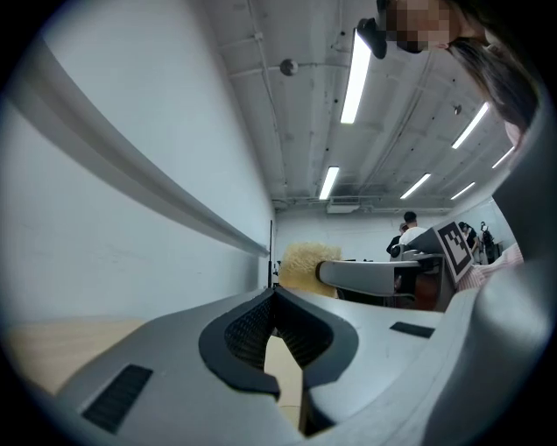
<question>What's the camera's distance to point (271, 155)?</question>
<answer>About 7.7 ft.</answer>
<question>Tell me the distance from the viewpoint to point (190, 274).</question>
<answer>It's 2.8 ft away.</answer>
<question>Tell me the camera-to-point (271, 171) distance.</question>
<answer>Point (271, 171) sits about 9.2 ft away.</answer>
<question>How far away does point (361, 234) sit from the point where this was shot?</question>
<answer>Somewhere near 13.1 ft.</answer>
